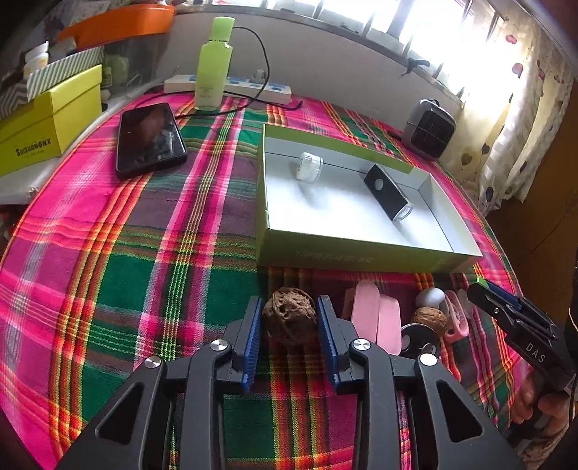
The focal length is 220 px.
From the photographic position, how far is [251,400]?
3.75 inches

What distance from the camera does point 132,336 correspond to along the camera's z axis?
0.312ft

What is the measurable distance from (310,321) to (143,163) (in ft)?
0.631

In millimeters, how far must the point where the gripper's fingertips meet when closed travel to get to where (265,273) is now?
26

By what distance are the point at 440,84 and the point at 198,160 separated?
774 millimetres

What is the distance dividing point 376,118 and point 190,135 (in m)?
0.586

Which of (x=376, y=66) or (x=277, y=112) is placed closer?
(x=277, y=112)

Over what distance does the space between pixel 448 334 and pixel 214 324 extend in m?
0.186

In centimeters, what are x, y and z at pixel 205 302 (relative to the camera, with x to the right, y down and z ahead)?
(-4.9, 3.3, 12.1)

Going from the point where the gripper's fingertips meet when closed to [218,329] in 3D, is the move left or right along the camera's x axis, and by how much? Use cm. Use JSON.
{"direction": "left", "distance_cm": 3.9}

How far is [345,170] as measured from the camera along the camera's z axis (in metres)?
0.251

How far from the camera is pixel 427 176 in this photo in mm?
266

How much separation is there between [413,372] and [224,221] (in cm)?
14.9

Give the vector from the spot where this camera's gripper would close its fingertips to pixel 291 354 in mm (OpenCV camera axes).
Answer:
(2, 27, -14)

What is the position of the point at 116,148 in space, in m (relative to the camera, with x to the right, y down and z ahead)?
(-0.181, -0.102, 0.165)

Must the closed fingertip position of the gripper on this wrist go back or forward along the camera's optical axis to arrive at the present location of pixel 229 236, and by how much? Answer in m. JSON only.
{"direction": "forward", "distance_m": 0.023}

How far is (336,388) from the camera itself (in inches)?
2.58

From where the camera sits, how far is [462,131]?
52.7 centimetres

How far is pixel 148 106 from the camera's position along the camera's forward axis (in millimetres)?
223

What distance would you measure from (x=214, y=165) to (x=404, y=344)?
0.219 metres

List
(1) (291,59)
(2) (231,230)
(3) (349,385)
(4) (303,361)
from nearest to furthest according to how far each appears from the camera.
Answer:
(3) (349,385)
(4) (303,361)
(2) (231,230)
(1) (291,59)

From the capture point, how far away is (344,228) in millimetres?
188

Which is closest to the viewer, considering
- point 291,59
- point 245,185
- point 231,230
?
point 231,230

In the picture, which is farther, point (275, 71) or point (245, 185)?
point (275, 71)

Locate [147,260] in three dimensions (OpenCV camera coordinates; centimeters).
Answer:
(-9.2, 1.0, 12.5)

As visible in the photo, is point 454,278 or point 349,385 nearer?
point 349,385

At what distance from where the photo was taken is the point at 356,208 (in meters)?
0.211
